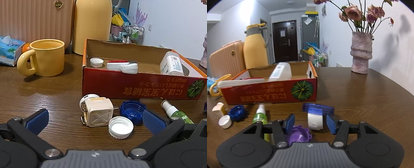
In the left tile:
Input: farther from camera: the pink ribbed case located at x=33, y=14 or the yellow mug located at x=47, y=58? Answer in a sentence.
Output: Of the pink ribbed case located at x=33, y=14 and the yellow mug located at x=47, y=58, the camera is farther from the pink ribbed case.
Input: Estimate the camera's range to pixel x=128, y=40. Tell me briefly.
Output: The distance from the camera to pixel x=128, y=40 is 82.0in.
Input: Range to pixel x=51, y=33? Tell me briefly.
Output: The distance between the lens and pixel x=51, y=33 is 18.3in.
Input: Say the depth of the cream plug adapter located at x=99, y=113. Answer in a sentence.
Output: From where the picture was taken, the cream plug adapter located at x=99, y=113 is about 9.2in away.
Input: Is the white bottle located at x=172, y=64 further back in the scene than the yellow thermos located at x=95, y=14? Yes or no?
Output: no
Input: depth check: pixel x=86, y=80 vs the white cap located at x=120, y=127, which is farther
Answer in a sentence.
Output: Of pixel x=86, y=80 and the white cap located at x=120, y=127, the one sitting further away is pixel x=86, y=80.
